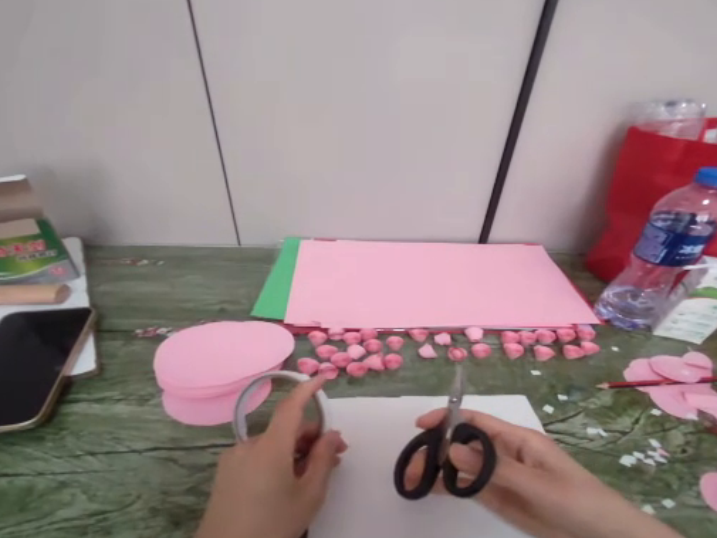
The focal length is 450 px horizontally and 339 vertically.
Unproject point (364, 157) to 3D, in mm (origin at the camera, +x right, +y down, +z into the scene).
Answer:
(9, -177, 548)

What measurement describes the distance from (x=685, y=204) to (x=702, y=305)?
143 mm

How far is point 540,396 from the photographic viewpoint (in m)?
0.392

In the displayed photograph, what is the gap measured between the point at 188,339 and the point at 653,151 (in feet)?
1.788

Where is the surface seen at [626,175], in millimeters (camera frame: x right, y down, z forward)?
(317, -146, 517)

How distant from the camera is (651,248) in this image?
1.342 feet

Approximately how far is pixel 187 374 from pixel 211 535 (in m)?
0.181

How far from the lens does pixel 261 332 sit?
0.432 m

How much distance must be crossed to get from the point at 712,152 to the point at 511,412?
390 millimetres

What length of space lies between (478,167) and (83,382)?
518mm

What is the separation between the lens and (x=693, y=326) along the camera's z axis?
0.451 m

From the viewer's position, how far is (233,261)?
0.598 m

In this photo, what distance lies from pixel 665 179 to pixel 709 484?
387 mm

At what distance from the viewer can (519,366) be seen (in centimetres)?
42.7

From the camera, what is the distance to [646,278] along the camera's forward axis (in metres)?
0.443

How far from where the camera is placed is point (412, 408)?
36.7 centimetres

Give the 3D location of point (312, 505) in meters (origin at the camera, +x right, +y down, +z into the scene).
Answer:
(-0.025, 0.177, 0.251)

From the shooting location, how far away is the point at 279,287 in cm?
52.6
